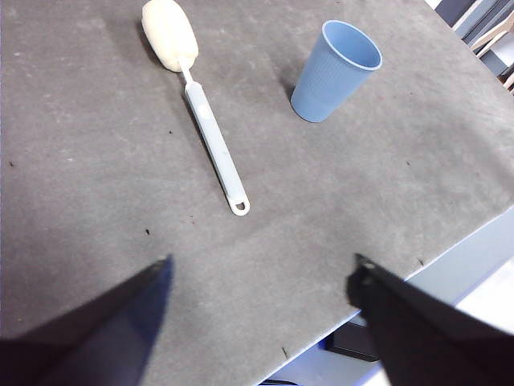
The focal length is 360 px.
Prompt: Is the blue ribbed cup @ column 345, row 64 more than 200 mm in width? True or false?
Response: false

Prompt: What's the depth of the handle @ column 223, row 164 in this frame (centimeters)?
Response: 37.9 cm

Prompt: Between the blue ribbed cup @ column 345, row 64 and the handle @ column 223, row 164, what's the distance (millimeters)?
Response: 181 mm

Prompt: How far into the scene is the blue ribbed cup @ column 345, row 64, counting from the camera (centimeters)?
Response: 41.5 cm

